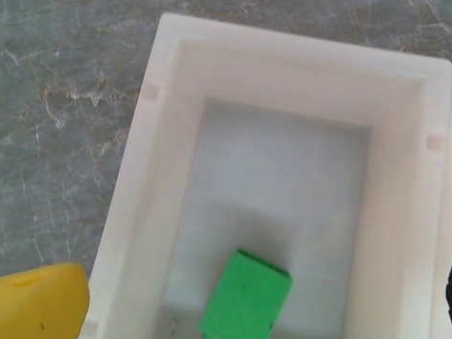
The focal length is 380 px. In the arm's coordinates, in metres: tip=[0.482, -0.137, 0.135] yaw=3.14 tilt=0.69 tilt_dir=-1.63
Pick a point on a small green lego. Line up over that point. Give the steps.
Small green lego: at (253, 288)
Going straight down, the gripper lands at: (254, 259)
Gap right in the picture ≈ 0.000 m
Gap up in the picture ≈ -0.013 m
Picture right, in the arm's axes = (cos(yaw), sin(yaw)) = (cos(3.14), sin(3.14)) = (-1.000, 0.002)
Picture up, in the arm's axes = (-sin(yaw), cos(yaw)) = (-0.002, -1.000)
Move = gap right × picture right + gap up × picture up = 0.000 × (-1.000, 0.002) + (-0.013) × (-0.002, -1.000) = (0.000, 0.013) m
Target = tip + move = (0.482, -0.137) + (0.000, 0.013) = (0.482, -0.124) m
Distance to move = √(0.000² + 0.013²) = 0.013 m
Lined up before the move (within 0.02 m)? 0.013 < 0.02, so yes
